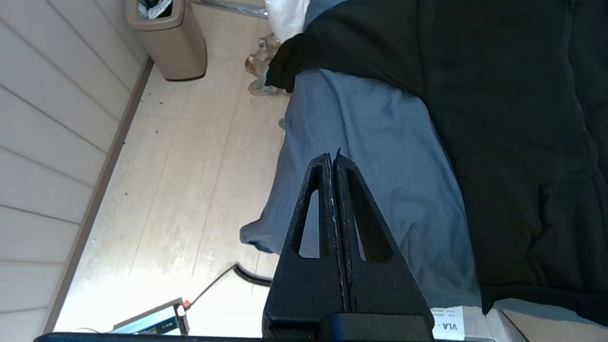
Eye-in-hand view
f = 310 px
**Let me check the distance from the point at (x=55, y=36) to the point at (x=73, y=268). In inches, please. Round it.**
30 inches

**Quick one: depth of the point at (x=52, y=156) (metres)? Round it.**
0.96 metres

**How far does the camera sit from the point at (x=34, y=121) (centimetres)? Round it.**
90 centimetres

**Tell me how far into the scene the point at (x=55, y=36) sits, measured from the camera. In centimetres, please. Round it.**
92 centimetres

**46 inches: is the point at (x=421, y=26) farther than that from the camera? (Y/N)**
N

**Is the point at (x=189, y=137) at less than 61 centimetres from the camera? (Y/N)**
N

